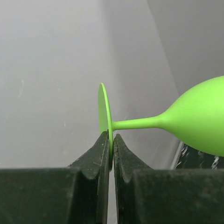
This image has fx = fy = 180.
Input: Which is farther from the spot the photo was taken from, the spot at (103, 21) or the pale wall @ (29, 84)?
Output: spot at (103, 21)
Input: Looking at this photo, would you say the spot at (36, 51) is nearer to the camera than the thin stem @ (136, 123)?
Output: no
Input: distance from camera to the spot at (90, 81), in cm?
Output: 37.0
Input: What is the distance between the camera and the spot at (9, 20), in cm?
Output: 25.0
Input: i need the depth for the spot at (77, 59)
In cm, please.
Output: 34.1
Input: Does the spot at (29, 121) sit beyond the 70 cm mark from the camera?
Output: no
